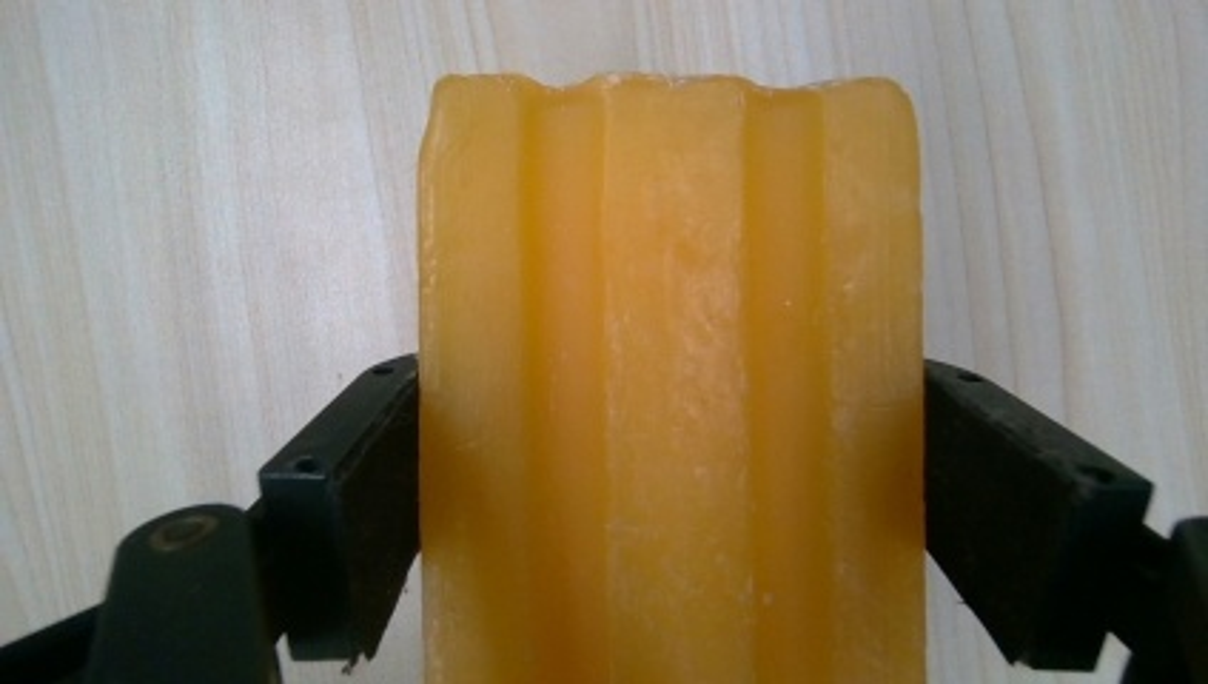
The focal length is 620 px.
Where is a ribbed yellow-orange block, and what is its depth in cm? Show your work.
Location: (673, 349)
Opposite edges: (423, 380), (918, 380)
Size in pixels = 918 − 423 = 495 px
True size ≈ 6.3 cm
Distance = focal length × true size / size in pixels = 620 × 6.3 / 495 = 7.9 cm
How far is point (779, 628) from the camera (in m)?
0.078
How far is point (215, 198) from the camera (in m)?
0.168
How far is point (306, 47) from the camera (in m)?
0.168
